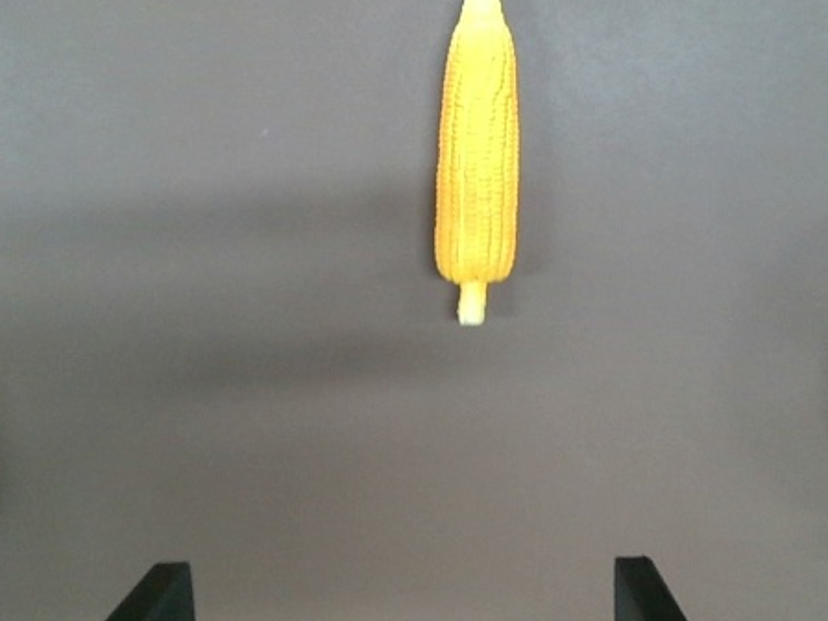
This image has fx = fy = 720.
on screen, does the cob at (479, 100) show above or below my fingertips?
The cob at (479, 100) appears above the fingertips in the image.

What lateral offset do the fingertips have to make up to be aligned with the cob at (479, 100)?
My estimate is 2.8 cm to the right.

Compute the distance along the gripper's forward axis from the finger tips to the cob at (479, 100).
26.3 cm along the approach axis.

